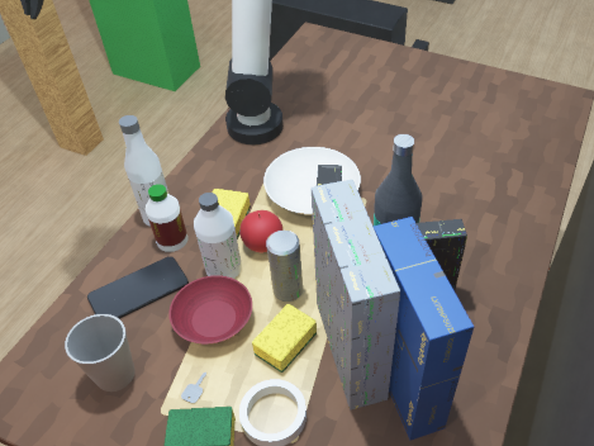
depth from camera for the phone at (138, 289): Approx. 111.4cm.
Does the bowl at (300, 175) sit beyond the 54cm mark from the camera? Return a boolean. True
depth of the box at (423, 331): Approx. 71.4cm.
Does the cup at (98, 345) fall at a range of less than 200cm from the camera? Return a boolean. True
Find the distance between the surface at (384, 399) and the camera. Approx. 94.5cm.
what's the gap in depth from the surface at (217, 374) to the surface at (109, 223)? Approx. 130.6cm.
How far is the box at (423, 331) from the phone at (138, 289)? Approx. 58.0cm.
